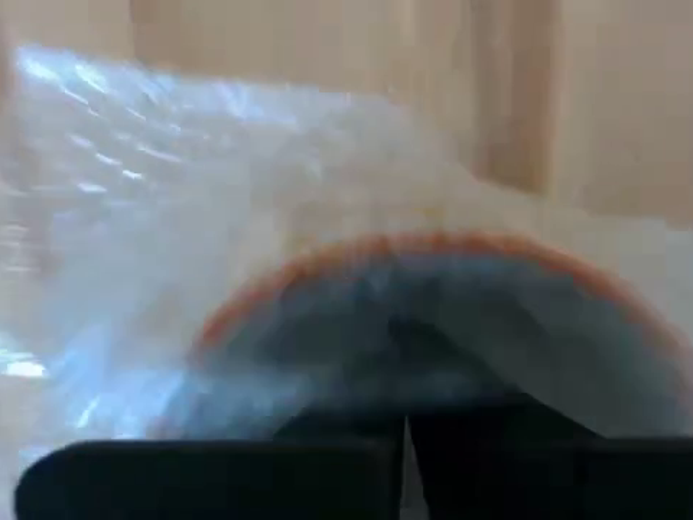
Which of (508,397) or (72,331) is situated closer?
(508,397)

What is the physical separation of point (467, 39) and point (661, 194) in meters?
0.10

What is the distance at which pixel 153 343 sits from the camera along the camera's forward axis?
0.18m

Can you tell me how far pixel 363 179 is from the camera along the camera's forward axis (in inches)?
6.73

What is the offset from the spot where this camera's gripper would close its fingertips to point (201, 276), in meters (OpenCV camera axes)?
(-0.070, -0.013, 0.071)

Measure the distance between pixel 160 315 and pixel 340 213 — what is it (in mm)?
80

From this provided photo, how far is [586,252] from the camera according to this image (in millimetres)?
171

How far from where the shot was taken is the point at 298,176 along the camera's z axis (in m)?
0.17

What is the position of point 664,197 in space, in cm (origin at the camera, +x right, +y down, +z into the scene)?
(12.2, -2.4, 17.4)

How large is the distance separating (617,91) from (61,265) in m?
0.22

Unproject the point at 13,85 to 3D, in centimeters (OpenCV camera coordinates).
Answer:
(-12.7, -6.6, 18.1)

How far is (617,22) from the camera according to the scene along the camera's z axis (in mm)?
160

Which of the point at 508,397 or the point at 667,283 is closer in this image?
the point at 508,397

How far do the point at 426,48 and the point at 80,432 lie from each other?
197 mm

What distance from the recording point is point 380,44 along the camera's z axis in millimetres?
168

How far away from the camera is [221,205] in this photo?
177mm

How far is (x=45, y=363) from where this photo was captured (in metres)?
0.18

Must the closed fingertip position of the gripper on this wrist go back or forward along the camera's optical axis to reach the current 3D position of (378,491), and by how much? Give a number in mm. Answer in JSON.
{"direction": "back", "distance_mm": 75}

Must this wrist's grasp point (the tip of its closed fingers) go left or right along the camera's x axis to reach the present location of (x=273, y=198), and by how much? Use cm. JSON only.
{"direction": "left", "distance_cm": 4.1}

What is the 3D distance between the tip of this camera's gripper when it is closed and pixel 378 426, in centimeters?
5.0

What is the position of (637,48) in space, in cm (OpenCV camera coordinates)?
(10.4, -7.5, 16.2)

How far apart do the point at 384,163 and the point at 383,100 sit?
23 mm

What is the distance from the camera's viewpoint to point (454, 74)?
0.553ft
